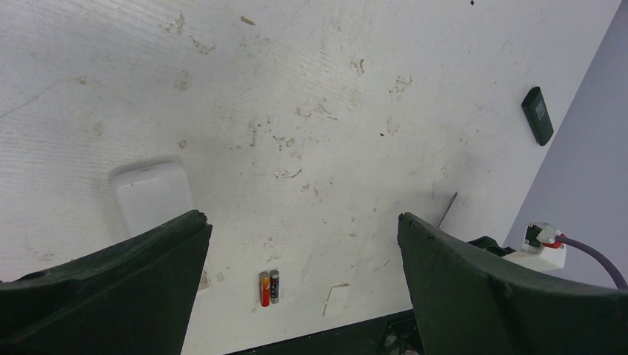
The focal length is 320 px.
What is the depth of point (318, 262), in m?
0.402
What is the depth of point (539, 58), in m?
0.519
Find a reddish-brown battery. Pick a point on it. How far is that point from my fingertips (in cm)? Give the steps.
Where the fingertips would meet: at (301, 217), depth ≈ 14.9 cm
Reddish-brown battery: at (264, 277), depth ≈ 35.3 cm
Forward = object depth - fingertip depth = 35.3 - 14.9 = 20.4 cm
Right of the fingertips ≈ -4.7 cm
Down from the fingertips ≈ 8.9 cm
Total distance = sqrt(forward^2 + right^2 + down^2) = sqrt(20.4^2 + (-4.7)^2 + 8.9^2) = 22.7 cm
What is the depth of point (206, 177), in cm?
27.9
